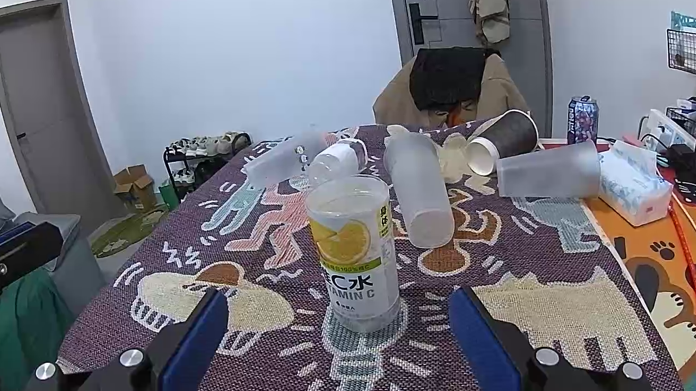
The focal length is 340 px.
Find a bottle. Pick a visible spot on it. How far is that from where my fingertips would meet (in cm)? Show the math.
Where the fingertips would meet: at (339, 290), depth: about 12.9 cm
Bottle: at (357, 256), depth: about 23.7 cm
Ahead = object depth - fingertip depth = 23.7 - 12.9 = 10.8 cm
Right of the fingertips: about 1.4 cm
Down from the fingertips: about 0.5 cm
Distance = sqrt(ahead^2 + right^2 + down^2) = sqrt(10.8^2 + 1.4^2 + 0.5^2) = 10.9 cm
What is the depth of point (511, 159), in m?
0.427
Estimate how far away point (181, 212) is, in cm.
53.1
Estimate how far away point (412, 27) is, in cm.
164.2
